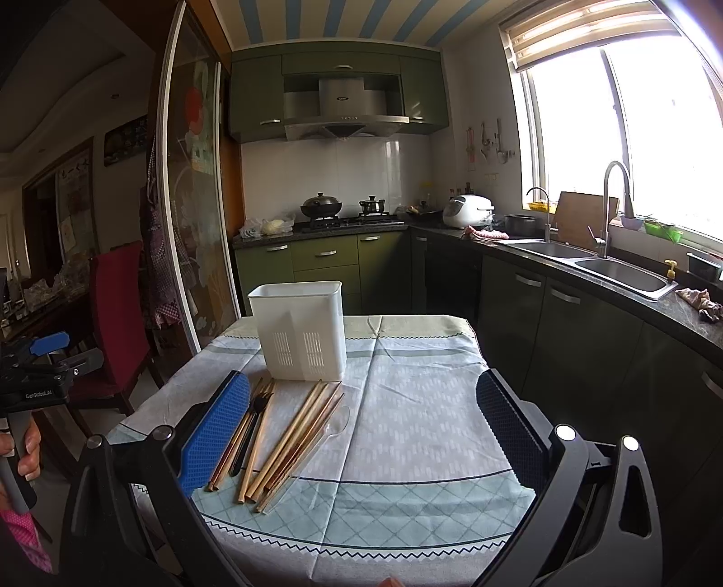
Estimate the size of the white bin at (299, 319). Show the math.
Actual size ≈ 16.4 cm
Edges: (294, 283), (300, 379)
Size in the image = √((300 - 294)² + (379 - 283)²) = 96 px
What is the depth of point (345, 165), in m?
2.259
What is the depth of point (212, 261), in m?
1.420
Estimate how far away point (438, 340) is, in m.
0.558
